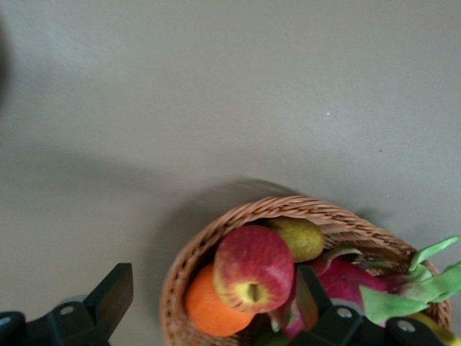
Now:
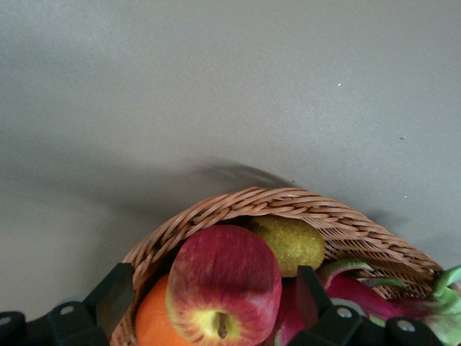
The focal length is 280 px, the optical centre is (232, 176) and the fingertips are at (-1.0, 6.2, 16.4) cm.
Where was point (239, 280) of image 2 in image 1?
[265, 260]
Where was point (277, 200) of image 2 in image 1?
[286, 205]
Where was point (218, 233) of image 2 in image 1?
[247, 231]
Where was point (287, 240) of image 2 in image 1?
[295, 234]
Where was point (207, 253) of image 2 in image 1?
[242, 244]
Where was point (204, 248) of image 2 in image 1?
[239, 241]
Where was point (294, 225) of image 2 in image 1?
[300, 223]
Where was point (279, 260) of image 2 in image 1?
[290, 249]
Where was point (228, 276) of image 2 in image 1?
[257, 258]
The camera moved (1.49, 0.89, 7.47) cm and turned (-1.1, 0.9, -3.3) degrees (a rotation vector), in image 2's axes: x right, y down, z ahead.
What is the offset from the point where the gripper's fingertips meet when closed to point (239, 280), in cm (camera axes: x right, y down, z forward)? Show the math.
Match in image 1: (265, 260)
Lens distortion: small
Without the rotation = (265, 260) rotated by (1.1, -0.9, 3.3) degrees = (256, 256)
Shift in y = 256 − 280 = -24 px
Pixels from centre = 256 − 176 = 80 px
Depth = (focal length × move down − pixels from centre × move ahead) ÷ shift = (280 × 0.89 − 80 × 7.47) ÷ (-24) = (249.2 − 597.6) ÷ (-24) = -348.4 ÷ (-24) = 14.5 cm
Right of the camera = (x − centre x) × depth ÷ focal length = (239 − 232) × 14.5 ÷ 280 = 0.4 cm
Down from the camera = (y − centre y) × depth ÷ focal length = (280 − 176) × 14.5 ÷ 280 = 5.4 cm
Offset = (right, down, depth) − fingertips = (0.4, 5.4, 14.5) − (-1.0, 6.2, 16.4) = (1.4, -0.8, -1.9) cm
If I closed now, would that point be between the fingertips? yes
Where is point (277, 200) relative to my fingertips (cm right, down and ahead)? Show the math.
Match in image 1: (286, 205)
Lens distortion: small
Without the rotation = (286, 205) rotated by (1.1, -0.9, 3.3) degrees = (280, 202)
Shift in x = 280 − 277 = 3 px, too small to triangulate
Depth ≈ 19.9 cm
Right of the camera = (x − centre x) × depth ÷ focal length = (277 − 232) × 19.9 ÷ 280 = 3.2 cm
Down from the camera = (y − centre y) × depth ÷ focal length = (200 − 176) × 19.9 ÷ 280 = 1.7 cm
Offset = (right, down, depth) − fingertips = (3.2, 1.7, 19.9) − (-1.0, 6.2, 16.4) = (4.2, -4.5, 3.5) cm
If I closed now, would that point be between the fingertips? no
